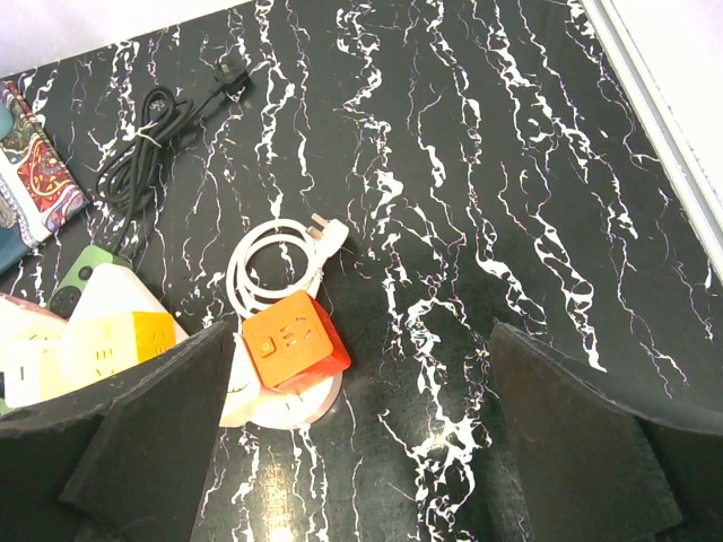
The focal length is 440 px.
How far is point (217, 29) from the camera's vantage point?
611 mm

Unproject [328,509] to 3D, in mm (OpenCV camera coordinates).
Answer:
(-32, 197, 371)

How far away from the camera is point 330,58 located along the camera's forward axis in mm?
550

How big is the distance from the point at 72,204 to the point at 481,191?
0.480m

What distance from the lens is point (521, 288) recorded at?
404mm

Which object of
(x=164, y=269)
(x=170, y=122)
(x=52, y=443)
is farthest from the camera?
(x=170, y=122)

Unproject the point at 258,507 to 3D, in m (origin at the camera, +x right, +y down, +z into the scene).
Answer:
(-0.094, 0.202, 0.382)

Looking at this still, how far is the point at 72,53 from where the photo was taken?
2.146ft

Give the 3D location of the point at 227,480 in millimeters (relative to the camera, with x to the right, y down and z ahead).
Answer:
(-124, 184, 395)

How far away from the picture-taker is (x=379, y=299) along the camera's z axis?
0.427 metres

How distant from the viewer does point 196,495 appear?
0.116 metres

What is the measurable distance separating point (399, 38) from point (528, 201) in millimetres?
270

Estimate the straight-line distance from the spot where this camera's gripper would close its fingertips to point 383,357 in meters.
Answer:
0.264

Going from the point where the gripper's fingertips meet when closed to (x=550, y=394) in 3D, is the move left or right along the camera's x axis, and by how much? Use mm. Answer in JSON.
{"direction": "right", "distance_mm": 44}

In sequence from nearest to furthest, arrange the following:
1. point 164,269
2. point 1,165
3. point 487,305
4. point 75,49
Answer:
point 487,305, point 164,269, point 1,165, point 75,49

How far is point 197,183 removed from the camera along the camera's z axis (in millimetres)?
521

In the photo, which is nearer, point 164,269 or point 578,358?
point 578,358

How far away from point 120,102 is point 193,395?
62.5 centimetres

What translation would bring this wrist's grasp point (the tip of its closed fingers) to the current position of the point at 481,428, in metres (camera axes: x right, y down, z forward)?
(0.099, 0.109, 0.220)

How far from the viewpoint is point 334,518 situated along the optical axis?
36.7cm

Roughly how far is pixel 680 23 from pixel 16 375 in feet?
2.273

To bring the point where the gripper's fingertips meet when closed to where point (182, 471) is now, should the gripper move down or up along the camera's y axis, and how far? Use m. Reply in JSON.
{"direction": "down", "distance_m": 0.028}

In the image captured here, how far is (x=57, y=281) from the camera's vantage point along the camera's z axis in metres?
0.511

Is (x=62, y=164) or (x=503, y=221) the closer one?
(x=503, y=221)

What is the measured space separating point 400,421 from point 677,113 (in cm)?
40.6

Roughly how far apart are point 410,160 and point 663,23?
295 millimetres

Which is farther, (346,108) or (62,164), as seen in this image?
(62,164)
